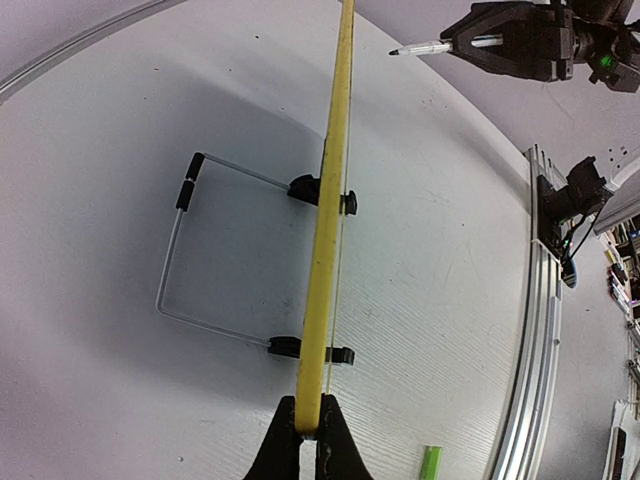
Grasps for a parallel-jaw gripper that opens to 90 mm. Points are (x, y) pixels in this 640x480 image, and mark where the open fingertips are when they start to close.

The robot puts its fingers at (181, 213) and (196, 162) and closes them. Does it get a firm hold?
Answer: No

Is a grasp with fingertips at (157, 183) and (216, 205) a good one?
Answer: Yes

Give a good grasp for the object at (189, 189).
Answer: [[160, 177], [218, 195]]

